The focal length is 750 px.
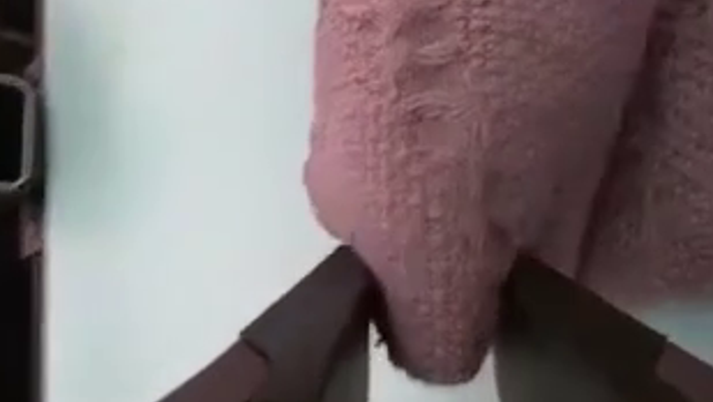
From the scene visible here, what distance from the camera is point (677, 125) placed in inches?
4.39

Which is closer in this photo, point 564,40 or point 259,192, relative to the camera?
point 564,40

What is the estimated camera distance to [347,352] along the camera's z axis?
0.076m

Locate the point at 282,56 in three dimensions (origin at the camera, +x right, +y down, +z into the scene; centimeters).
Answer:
(-2.0, -3.8, 19.6)

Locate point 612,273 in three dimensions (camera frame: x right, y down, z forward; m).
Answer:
(0.040, 0.011, 0.118)

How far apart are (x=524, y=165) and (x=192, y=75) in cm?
15.7

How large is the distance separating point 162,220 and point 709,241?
15.9cm

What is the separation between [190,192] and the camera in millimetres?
217

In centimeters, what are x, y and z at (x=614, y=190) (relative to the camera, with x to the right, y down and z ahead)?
(4.0, -0.2, 11.7)

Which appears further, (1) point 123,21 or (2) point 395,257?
(1) point 123,21

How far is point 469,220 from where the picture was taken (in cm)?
8.9

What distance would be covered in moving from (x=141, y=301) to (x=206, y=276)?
0.033 meters

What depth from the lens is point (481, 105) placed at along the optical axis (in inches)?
3.46

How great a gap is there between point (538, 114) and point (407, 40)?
0.060ft

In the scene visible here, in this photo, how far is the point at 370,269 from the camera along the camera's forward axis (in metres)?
0.094

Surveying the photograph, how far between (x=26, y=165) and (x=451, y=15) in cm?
24.4

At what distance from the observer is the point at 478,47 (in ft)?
0.287

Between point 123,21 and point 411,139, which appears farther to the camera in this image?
point 123,21

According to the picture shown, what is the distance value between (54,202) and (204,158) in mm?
96

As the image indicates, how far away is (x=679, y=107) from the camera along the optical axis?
0.366 ft

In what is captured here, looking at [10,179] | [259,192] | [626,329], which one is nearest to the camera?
[626,329]

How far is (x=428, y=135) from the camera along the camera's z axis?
0.088 m

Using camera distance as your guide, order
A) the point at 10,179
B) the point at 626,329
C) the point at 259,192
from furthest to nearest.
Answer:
the point at 10,179
the point at 259,192
the point at 626,329
